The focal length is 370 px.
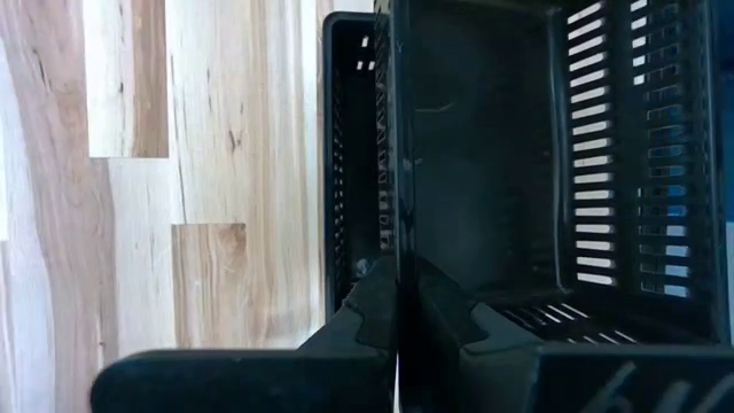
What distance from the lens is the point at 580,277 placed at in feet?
0.63

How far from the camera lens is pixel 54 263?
0.714 ft

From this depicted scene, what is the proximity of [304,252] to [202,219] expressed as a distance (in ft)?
0.22

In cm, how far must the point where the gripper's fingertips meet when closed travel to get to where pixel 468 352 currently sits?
5.3

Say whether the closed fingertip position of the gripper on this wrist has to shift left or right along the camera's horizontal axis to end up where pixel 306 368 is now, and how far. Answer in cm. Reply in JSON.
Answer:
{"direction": "left", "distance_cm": 1.6}

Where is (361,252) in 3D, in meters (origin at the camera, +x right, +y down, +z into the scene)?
(-0.005, 0.028, 0.241)

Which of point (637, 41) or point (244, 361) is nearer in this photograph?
point (244, 361)

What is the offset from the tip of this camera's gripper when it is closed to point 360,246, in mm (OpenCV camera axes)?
(-16, 4, 130)

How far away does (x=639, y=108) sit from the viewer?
0.17 meters

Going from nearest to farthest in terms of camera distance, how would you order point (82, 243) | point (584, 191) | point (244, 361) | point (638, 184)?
point (244, 361)
point (638, 184)
point (584, 191)
point (82, 243)

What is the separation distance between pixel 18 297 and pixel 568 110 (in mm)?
332

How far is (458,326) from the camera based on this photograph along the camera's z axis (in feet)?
0.21

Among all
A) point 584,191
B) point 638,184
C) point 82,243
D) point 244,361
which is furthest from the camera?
point 82,243

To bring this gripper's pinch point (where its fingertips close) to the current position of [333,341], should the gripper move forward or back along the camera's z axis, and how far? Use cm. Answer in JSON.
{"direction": "back", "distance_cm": 5.0}

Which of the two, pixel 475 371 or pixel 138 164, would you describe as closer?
pixel 475 371

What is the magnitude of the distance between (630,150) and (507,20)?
0.09m

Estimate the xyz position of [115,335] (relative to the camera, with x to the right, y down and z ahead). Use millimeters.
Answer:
(-155, 77, 224)

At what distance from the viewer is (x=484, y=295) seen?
0.19 metres

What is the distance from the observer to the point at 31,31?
0.21m

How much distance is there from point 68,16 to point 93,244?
133 mm

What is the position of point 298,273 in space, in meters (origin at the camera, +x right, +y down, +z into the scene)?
(-0.046, 0.041, 0.238)

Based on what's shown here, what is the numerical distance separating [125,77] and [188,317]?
14.9cm

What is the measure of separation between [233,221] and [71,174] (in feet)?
0.32

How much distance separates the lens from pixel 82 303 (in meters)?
0.22

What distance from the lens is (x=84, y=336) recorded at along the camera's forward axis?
0.22 meters

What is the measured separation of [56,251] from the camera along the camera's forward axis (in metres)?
0.22
